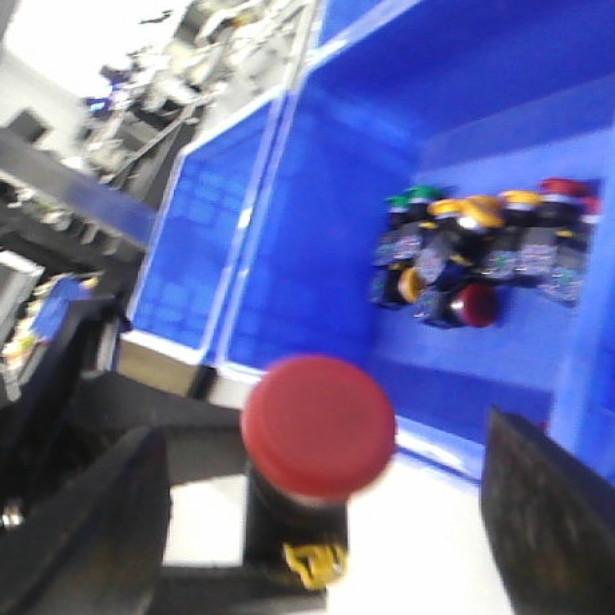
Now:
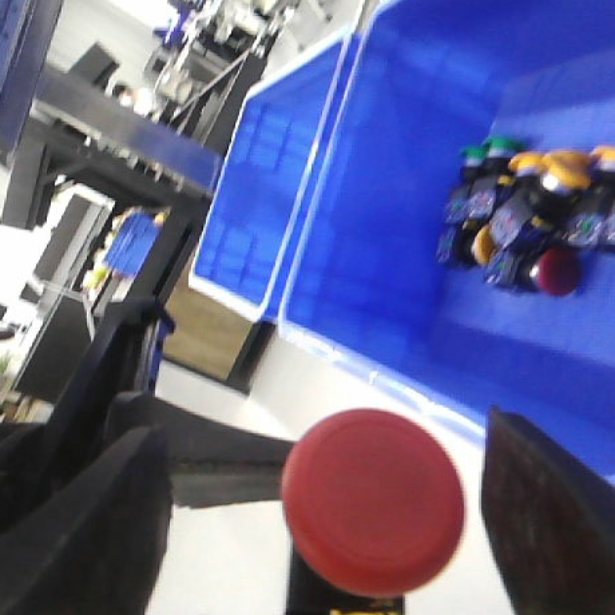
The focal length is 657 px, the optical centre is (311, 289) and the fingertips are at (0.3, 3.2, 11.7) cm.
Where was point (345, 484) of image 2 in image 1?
[294, 412]
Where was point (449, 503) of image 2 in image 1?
[383, 424]
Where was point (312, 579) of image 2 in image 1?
[264, 516]
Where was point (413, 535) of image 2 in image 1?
[351, 449]
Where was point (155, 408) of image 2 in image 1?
[120, 383]
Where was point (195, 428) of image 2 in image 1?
[157, 400]
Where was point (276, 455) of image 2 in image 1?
[234, 419]
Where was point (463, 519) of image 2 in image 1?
[392, 437]
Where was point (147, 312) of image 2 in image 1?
[107, 310]
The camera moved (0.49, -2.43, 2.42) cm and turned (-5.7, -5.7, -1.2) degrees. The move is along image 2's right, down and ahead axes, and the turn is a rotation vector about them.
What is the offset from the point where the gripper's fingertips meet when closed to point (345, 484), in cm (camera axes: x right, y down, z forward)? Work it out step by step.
Same point in image 1: (294, 412)
Lens distortion: small
With the camera's turn undone = (294, 412) rotated by (5.7, 5.7, 1.2) degrees = (357, 346)
Disparity in y = 346 - 484 = -138 px
Pixels from centre = 346 - 289 = 57 px
Depth = (focal length * move down - pixels from centre * move ahead) / disparity = (657 * (-2.43) - 57 * 2.42) / (-138) = (-1596.51 - 137.94) / (-138) = -1734.45 / (-138) = 12.6 cm
Right of the camera = (x - centre x) * depth / focal length = (345 - 311) * 12.6 / 657 = 0.7 cm
Down from the camera = (y - centre y) * depth / focal length = (484 - 289) * 12.6 / 657 = 3.7 cm
From the fingertips = (right, down, depth) - fingertips = (0.7, 3.7, 12.6) - (0.3, 3.2, 11.7) = (0.4, 0.5, 0.9) cm
Between the fingers? maybe
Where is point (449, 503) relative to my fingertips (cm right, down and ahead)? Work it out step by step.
Same point in image 1: (383, 424)
Lens distortion: small
With the camera's turn undone = (383, 424) rotated by (5.7, 5.7, 1.2) degrees = (446, 361)
Disparity in y = 361 - 503 = -142 px
Pixels from centre = 361 - 289 = 72 px
Depth = (focal length * move down - pixels from centre * move ahead) / disparity = (657 * (-2.43) - 72 * 2.42) / (-142) = (-1596.51 - 174.24) / (-142) = -1770.75 / (-142) = 12.5 cm
Right of the camera = (x - centre x) * depth / focal length = (449 - 311) * 12.5 / 657 = 2.6 cm
Down from the camera = (y - centre y) * depth / focal length = (503 - 289) * 12.5 / 657 = 4.1 cm
From the fingertips = (right, down, depth) - fingertips = (2.6, 4.1, 12.5) - (0.3, 3.2, 11.7) = (2.3, 0.9, 0.8) cm
Between the fingers? maybe
